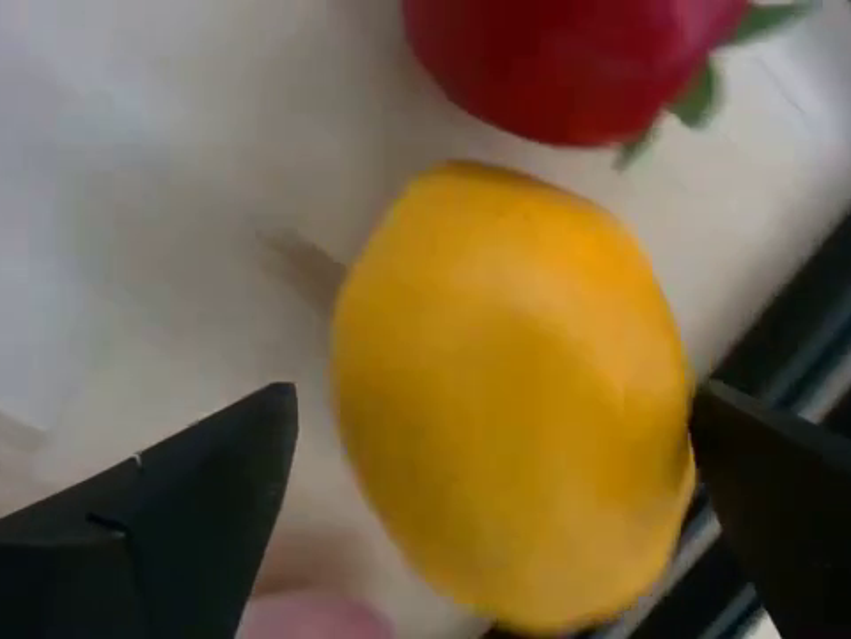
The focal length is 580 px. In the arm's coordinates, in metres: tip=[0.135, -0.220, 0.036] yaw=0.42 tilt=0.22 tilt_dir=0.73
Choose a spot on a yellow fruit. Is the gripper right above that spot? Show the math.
Yellow fruit: pixel (506, 464)
Spot straight below the gripper: (508, 417)
Error right in the picture ~ -0.002 m
Error up in the picture ~ -0.005 m
Picture right, in the arm's axes = (cos(yaw), sin(yaw)) = (cos(0.42), sin(0.42)) = (0.913, 0.408)
Picture up, in the arm's axes = (-sin(yaw), cos(yaw)) = (-0.408, 0.913)
Move = error right * picture right + error up * picture up = -0.002 * (0.913, 0.408) + (-0.005) * (-0.408, 0.913) = (0.000, -0.005) m
Goal = tip + move = (0.135, -0.220) + (0.000, -0.005) = (0.135, -0.225) m
Length of the move = sqrt(0.000**2 + (-0.005)**2) = 0.005 m
Lined up (within 0.02 m)? 0.005 < 0.02, so yes
